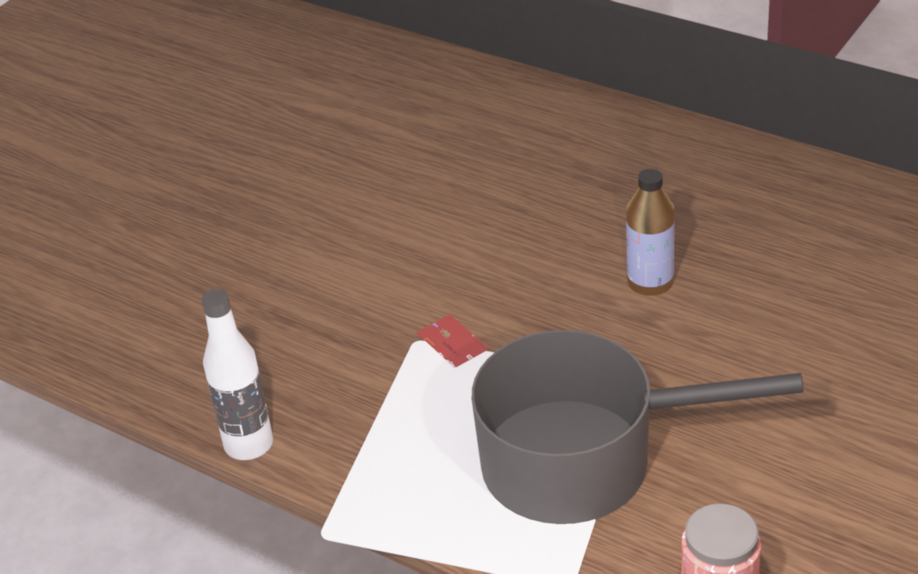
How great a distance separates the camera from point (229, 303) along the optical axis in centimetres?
183.1

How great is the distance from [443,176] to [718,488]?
2.287 feet

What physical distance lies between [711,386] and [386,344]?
466 mm

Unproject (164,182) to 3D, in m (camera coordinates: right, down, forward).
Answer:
(-0.428, -0.152, 2.390)

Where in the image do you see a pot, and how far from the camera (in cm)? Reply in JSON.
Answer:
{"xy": [575, 415], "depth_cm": 196.3}

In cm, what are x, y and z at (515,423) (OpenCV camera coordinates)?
(6.7, 16.3, 196.0)

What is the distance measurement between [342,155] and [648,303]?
55.2 centimetres

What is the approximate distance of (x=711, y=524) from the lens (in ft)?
5.507

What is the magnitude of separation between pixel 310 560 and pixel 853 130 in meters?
1.156

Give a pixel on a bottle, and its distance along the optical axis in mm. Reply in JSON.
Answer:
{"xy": [234, 382], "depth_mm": 1874}

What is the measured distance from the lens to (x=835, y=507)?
183.1 cm

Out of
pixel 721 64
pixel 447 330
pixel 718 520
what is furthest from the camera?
pixel 721 64

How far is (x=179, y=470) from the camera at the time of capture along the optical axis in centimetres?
295.2

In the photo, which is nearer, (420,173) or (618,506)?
(618,506)

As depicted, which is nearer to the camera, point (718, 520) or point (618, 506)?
point (718, 520)

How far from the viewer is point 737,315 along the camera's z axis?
6.827 ft

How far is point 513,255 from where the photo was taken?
2.205 m

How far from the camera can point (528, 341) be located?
1913mm

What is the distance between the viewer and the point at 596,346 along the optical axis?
1.911 meters
